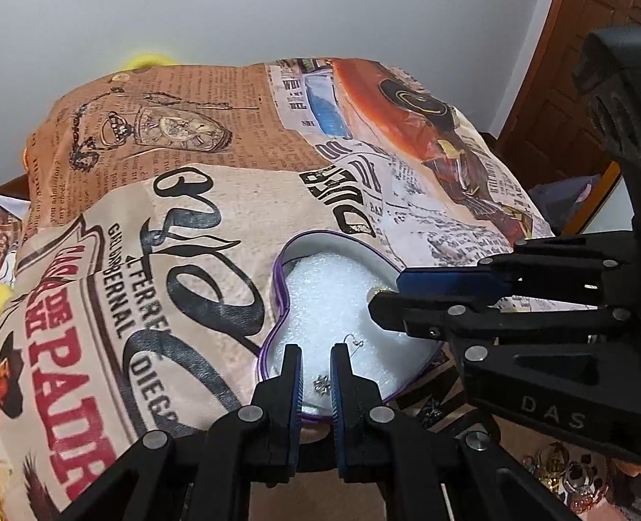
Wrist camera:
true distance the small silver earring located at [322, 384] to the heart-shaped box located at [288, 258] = 0.069 metres.
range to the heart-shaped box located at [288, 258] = 0.169 metres.
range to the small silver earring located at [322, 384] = 0.139 metres.
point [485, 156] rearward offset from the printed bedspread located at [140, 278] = 0.319 metres.
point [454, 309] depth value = 0.109 metres.
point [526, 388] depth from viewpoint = 0.060 metres.
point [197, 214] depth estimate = 0.225 metres.
